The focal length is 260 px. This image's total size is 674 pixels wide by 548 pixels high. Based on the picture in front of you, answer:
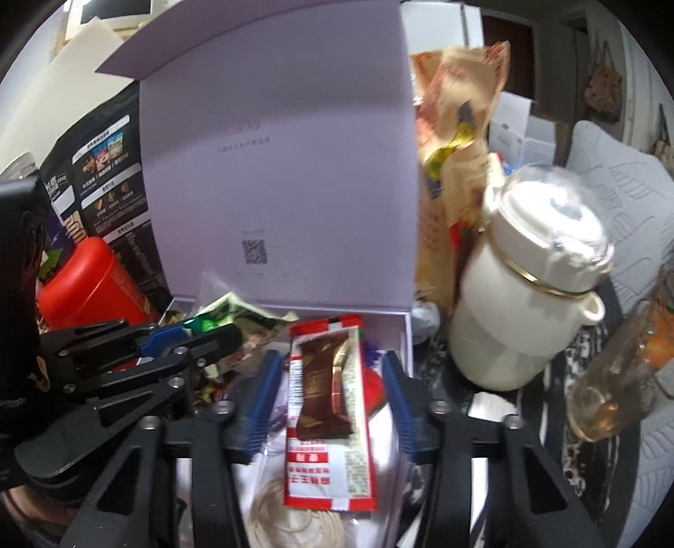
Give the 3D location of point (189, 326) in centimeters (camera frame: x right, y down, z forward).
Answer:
(-8.7, 2.3, 14.1)

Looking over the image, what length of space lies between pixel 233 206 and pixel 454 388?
0.221 meters

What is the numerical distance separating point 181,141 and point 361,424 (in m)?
0.235

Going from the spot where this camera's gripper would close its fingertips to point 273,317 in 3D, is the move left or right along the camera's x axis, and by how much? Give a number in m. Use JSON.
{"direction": "left", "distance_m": 0.040}

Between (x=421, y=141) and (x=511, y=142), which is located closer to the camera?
(x=421, y=141)

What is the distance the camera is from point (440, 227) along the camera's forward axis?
14.8 cm

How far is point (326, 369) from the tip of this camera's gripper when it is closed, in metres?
0.044

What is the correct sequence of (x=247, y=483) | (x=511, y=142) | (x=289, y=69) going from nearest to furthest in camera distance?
(x=289, y=69) → (x=247, y=483) → (x=511, y=142)

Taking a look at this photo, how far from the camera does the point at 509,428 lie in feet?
0.198

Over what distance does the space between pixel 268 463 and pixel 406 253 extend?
0.600 ft

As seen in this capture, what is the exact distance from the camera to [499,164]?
1.109ft

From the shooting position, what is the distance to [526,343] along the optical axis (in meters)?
0.117

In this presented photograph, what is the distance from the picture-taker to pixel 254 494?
5.67 inches

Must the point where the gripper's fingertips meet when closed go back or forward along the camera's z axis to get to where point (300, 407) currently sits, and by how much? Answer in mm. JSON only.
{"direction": "forward", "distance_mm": 28}

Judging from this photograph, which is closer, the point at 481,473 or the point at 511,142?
the point at 481,473

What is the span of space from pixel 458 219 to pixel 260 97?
0.146 meters

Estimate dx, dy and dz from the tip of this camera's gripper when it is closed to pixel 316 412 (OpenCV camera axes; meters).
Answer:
(-0.011, 0.043, 0.023)

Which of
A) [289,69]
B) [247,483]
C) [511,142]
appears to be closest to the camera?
[289,69]

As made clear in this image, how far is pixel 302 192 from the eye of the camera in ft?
0.505

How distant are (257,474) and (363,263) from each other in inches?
6.99

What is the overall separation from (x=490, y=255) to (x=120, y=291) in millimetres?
283

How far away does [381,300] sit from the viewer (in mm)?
179

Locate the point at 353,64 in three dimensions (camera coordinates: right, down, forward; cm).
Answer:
(1.3, -13.1, 11.0)

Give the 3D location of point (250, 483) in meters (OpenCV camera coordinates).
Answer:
(-0.063, 0.151, 0.151)

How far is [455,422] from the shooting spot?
0.223 ft

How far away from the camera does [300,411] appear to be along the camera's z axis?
0.156 meters
